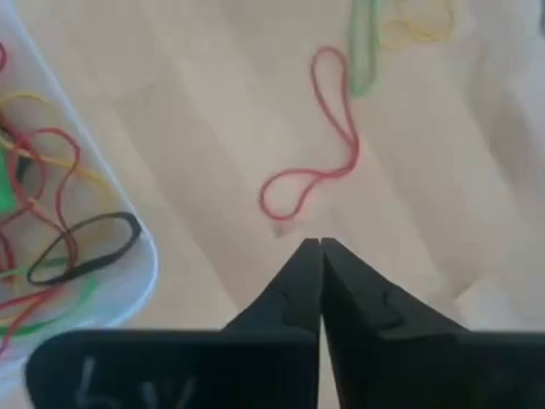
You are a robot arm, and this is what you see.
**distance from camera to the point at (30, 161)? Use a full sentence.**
The depth of the point at (30, 161) is 21.0 cm.

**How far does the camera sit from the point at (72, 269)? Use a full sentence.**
From where the picture was taken, the point at (72, 269) is about 21.6 cm away.

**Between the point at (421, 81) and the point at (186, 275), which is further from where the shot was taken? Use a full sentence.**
Seen from the camera, of the point at (186, 275) and the point at (421, 81) the further one is the point at (421, 81).

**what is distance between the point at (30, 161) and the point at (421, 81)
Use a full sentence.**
Measured point to point, the point at (30, 161) and the point at (421, 81) are 27.2 cm apart.

